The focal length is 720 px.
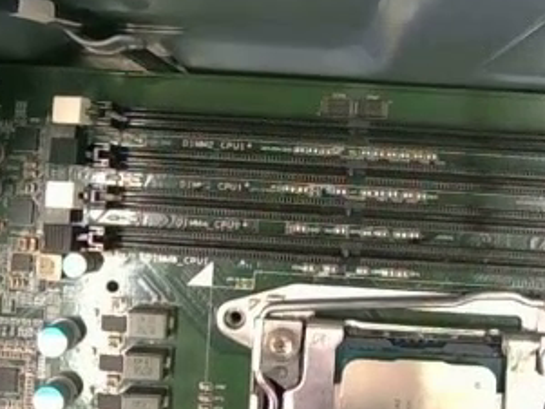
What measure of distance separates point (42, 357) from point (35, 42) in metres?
0.08

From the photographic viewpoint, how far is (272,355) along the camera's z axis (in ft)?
0.60

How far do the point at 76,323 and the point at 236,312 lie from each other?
42 mm

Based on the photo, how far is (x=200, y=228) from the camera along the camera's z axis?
18.8 centimetres

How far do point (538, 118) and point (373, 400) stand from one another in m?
0.08

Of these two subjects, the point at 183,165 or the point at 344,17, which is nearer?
the point at 344,17

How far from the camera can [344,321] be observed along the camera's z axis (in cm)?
18.3

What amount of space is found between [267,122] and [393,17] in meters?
0.06

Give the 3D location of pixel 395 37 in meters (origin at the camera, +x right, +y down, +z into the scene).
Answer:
(0.025, -0.035, 0.147)

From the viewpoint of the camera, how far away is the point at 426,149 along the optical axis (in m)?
0.18

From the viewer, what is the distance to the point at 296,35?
157 millimetres

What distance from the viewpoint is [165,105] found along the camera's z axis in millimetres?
189

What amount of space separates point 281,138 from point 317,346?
0.05 m

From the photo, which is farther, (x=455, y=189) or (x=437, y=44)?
(x=455, y=189)

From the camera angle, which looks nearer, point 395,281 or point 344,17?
point 344,17

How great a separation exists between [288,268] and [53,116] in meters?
0.07

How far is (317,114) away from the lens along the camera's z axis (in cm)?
18.7

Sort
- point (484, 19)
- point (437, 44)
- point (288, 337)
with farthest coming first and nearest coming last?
point (288, 337)
point (437, 44)
point (484, 19)

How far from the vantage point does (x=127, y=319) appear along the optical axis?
189 mm

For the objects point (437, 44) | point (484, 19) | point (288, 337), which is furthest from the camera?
point (288, 337)

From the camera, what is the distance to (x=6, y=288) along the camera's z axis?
7.54 inches

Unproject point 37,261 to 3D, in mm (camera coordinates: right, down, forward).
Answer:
(-62, 15, 191)

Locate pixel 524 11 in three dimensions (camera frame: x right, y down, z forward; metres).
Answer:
(0.044, -0.033, 0.122)
